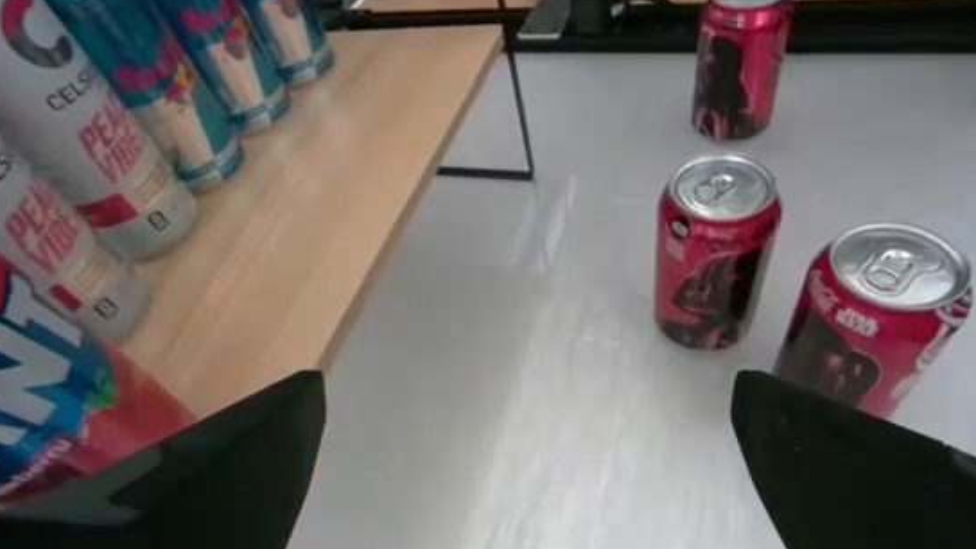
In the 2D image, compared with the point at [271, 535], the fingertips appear higher.
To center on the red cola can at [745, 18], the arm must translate right.
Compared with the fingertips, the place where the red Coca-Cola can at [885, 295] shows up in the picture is higher.
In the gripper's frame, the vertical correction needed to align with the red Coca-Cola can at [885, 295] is 32 mm down.
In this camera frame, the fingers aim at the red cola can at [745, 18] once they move up.
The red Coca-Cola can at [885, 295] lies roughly 225 mm from the fingertips.
